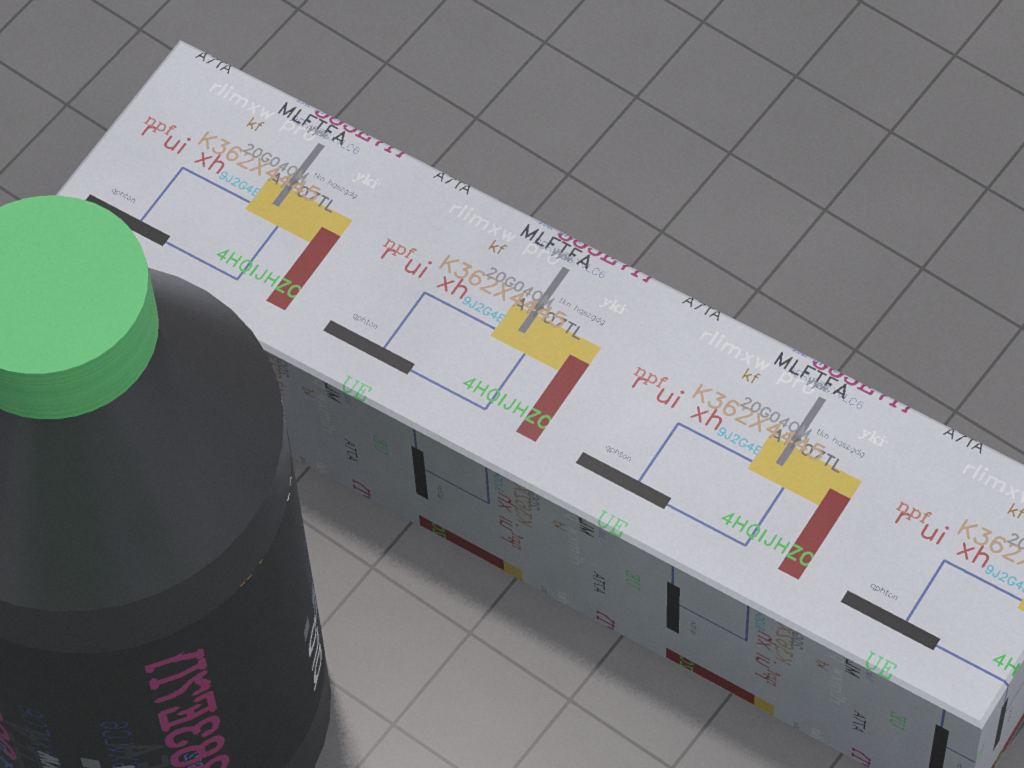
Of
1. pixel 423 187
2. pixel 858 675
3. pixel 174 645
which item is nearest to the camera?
pixel 174 645

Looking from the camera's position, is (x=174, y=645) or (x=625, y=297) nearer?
(x=174, y=645)

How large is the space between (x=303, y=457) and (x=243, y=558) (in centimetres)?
11.0

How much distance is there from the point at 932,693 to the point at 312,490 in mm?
129

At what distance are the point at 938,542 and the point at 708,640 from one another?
0.045 meters

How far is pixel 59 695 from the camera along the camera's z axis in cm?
56.5

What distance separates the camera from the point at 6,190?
69.5 cm

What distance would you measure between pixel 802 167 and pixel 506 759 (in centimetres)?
13.5

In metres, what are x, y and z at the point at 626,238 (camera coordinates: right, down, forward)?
(0.022, -0.028, 0.685)

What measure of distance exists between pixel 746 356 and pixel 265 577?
0.108 meters

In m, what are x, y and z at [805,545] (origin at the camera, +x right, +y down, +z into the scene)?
(0.049, 0.027, 0.608)

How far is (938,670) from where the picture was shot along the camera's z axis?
23.45 inches

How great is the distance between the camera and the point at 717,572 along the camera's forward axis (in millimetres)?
606

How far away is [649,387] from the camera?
24.59 inches

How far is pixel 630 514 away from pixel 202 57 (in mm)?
123

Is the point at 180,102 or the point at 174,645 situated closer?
the point at 174,645

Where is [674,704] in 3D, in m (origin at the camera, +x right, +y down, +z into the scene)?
(0.029, 0.056, 0.636)

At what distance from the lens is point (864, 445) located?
617mm

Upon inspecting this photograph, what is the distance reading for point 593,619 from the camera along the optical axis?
64.5 cm

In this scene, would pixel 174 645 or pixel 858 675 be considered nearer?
pixel 174 645

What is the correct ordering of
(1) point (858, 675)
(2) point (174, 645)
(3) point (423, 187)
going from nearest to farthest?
(2) point (174, 645), (1) point (858, 675), (3) point (423, 187)

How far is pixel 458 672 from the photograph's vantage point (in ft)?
2.102

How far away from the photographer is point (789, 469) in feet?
2.020
